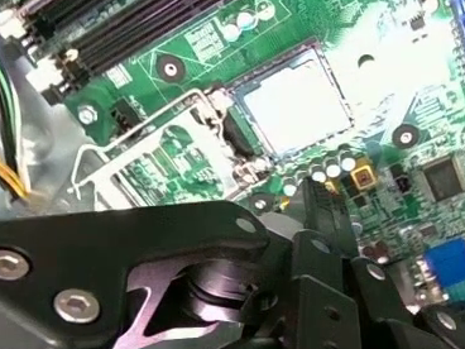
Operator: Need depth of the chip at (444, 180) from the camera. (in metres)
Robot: Seen from the camera, the chip at (444, 180) lies at a depth of 0.236 metres.
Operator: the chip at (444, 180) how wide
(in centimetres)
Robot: The span of the chip at (444, 180) from edge to edge is 1.5 centimetres.
